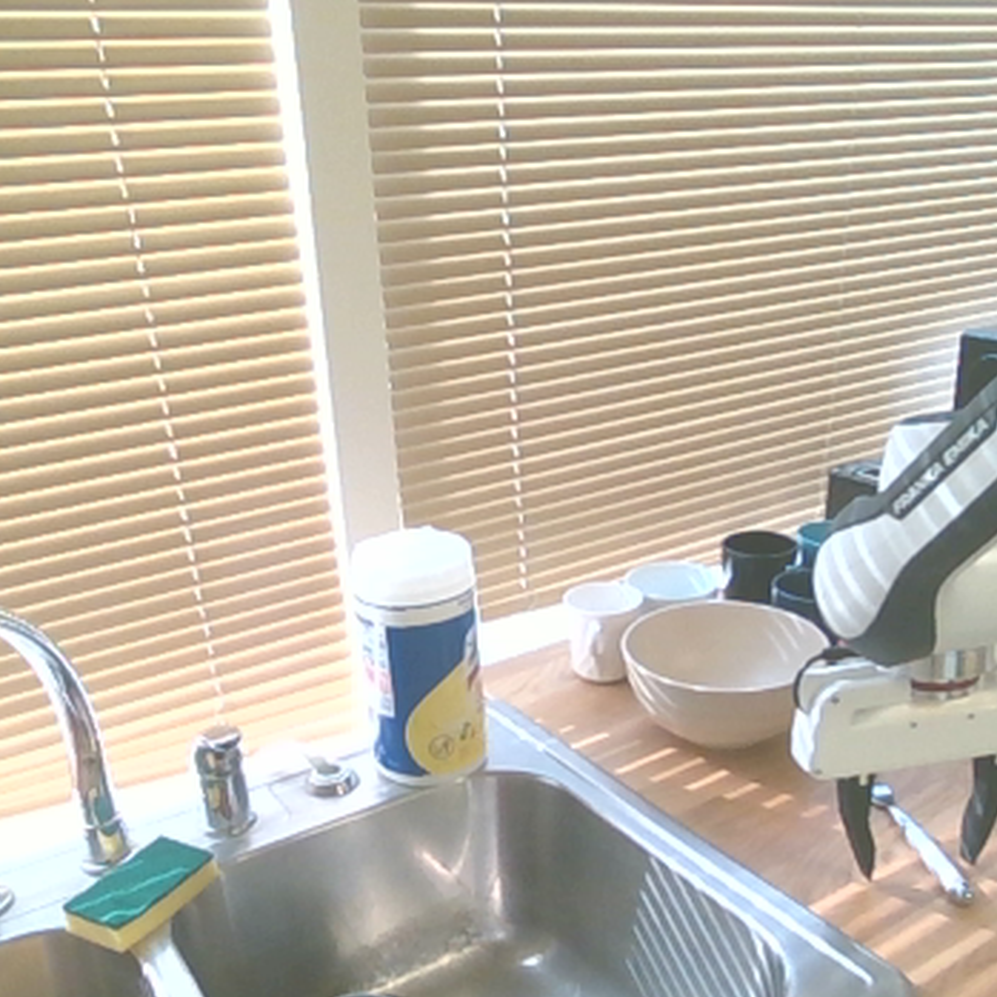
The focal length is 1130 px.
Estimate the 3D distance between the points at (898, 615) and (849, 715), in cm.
18.2
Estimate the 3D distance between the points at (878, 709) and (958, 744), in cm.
7.0
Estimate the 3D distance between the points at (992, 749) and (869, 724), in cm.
10.2
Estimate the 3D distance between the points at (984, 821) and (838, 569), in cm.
31.2
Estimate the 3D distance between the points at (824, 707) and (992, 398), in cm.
29.6
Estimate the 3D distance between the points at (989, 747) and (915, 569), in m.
0.277
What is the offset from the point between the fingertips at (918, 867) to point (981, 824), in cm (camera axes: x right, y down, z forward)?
4.0, -3.6, -1.8
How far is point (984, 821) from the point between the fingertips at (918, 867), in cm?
6.0
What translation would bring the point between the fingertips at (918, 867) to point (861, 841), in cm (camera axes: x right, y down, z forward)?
-5.4, -2.6, -2.9
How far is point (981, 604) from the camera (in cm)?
64.4
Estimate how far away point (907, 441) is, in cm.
73.7
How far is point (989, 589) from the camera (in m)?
0.643
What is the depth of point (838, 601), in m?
0.665
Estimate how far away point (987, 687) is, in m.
0.805
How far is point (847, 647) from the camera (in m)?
0.676
